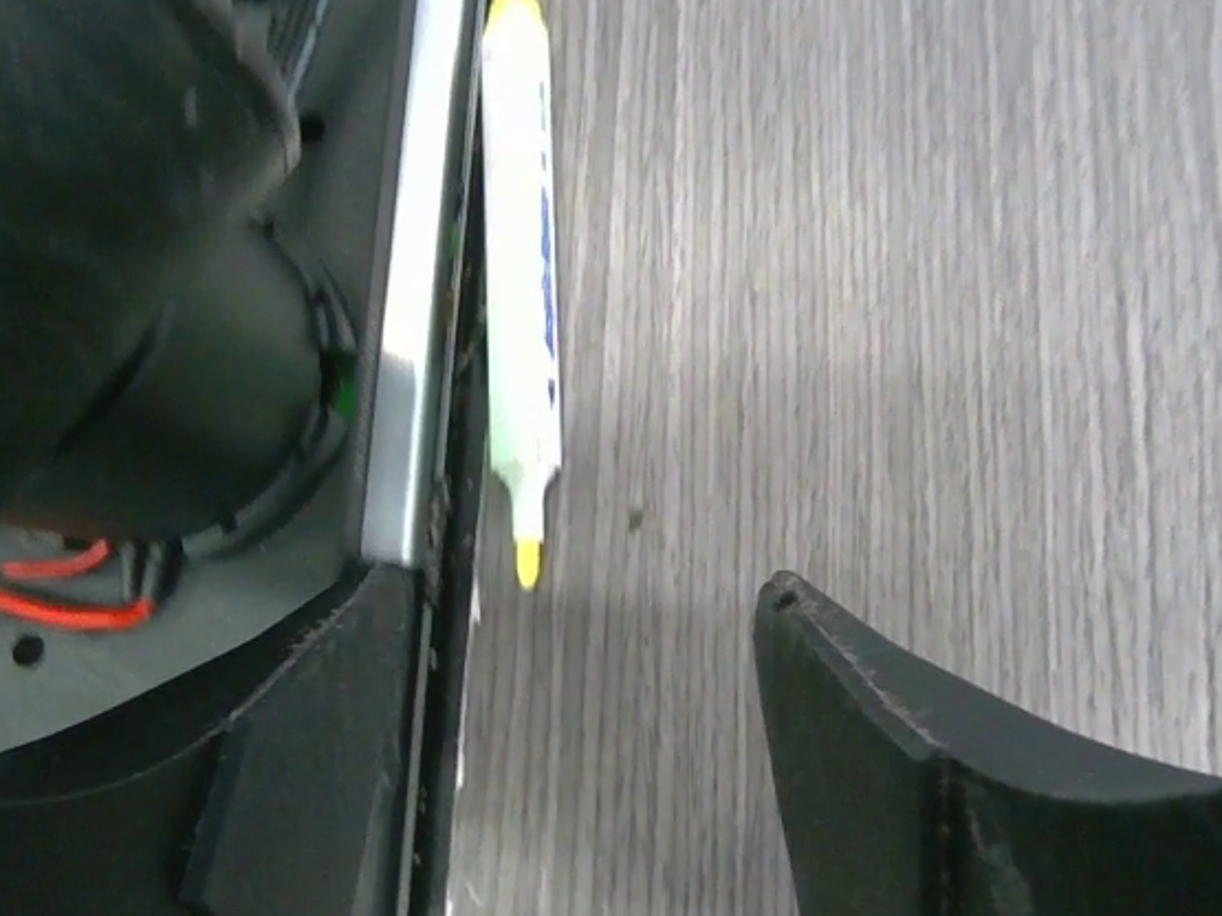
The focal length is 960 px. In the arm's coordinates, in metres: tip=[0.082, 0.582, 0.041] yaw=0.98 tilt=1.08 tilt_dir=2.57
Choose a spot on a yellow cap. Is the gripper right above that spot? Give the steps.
Yellow cap: pixel (527, 547)
Spot straight below the gripper: (577, 603)
Error right in the picture: about -0.009 m
Error up in the picture: about 0.010 m
Picture right, in the arm's axes = (cos(yaw), sin(yaw)) = (cos(0.98), sin(0.98)) = (0.557, 0.830)
Picture up, in the arm's axes = (-sin(yaw), cos(yaw)) = (-0.830, 0.557)
Move = error right * picture right + error up * picture up = -0.009 * (0.557, 0.830) + 0.010 * (-0.830, 0.557) = (-0.013, -0.002) m
Target = tip + move = (0.082, 0.582) + (-0.013, -0.002) = (0.069, 0.580) m
Length of the move = sqrt((-0.013)^2 + (-0.002)^2) = 0.013 m
Lined up (within 0.02 m)? 0.013 < 0.02, so yes
